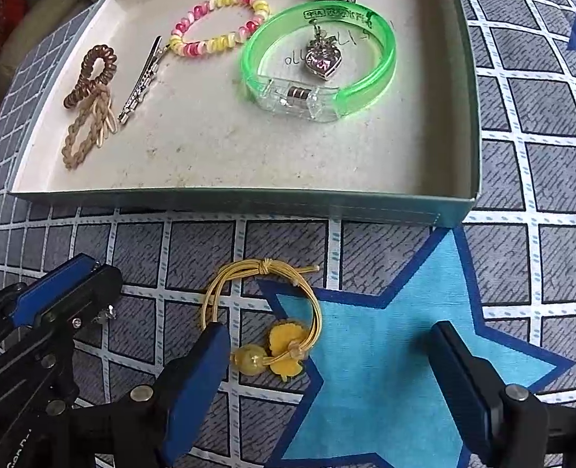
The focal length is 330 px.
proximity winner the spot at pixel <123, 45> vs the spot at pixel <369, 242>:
The spot at pixel <369, 242>
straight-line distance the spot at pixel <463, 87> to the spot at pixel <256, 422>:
165 mm
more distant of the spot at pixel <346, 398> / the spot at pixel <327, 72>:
The spot at pixel <327, 72>
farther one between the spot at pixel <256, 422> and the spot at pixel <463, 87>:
The spot at pixel <256, 422>
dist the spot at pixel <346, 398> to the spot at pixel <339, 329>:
29 mm
